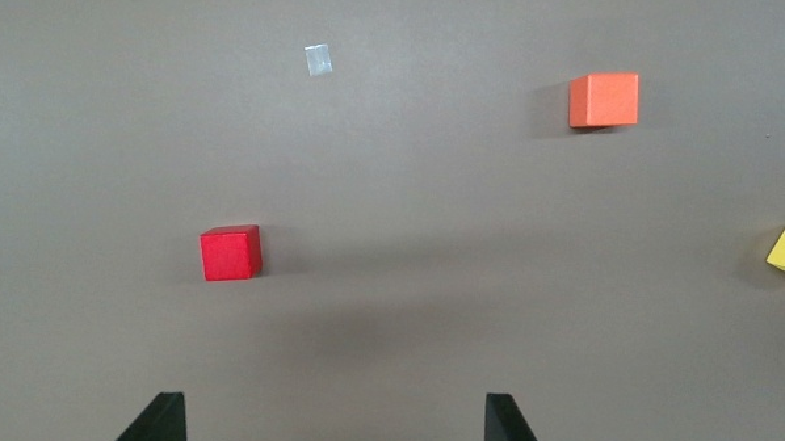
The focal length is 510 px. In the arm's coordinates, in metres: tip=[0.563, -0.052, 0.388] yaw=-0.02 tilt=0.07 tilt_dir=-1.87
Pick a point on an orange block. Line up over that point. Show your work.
Orange block: at (603, 99)
Where the gripper would land: (366, 215)
Error right in the image ≈ 0.231 m
Error up in the image ≈ 0.116 m
Image right, in the arm's axes = (cos(yaw), sin(yaw)) = (cos(-0.02), sin(-0.02)) = (1.000, -0.020)
Image up, in the arm's axes = (-sin(yaw), cos(yaw)) = (0.020, 1.000)
Move = error right × image right + error up × image up = 0.231 × (1.000, -0.020) + 0.116 × (0.020, 1.000) = (0.233, 0.111) m
New position = tip + move = (0.563, -0.052) + (0.233, 0.111) = (0.796, 0.059) m
Length of the move = √(0.233² + 0.111²) = 0.258 m
Lined up to begin with (within 0.02 m)? 0.258 ≥ 0.02, so no
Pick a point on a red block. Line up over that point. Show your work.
Red block: at (231, 256)
Where the gripper would land: (366, 215)
Error right in the image ≈ -0.133 m
Error up in the image ≈ -0.032 m
Image right, in the arm's axes = (cos(yaw), sin(yaw)) = (cos(-0.02), sin(-0.02)) = (1.000, -0.020)
Image up, in the arm's axes = (-sin(yaw), cos(yaw)) = (0.020, 1.000)
Move = error right × image right + error up × image up = -0.133 × (1.000, -0.020) + (-0.032) × (0.020, 1.000) = (-0.134, -0.029) m
New position = tip + move = (0.563, -0.052) + (-0.134, -0.029) = (0.429, -0.081) m
Length of the move = √((-0.134)² + (-0.029)²) = 0.137 m
Lined up to begin with (within 0.02 m)? 0.137 ≥ 0.02, so no
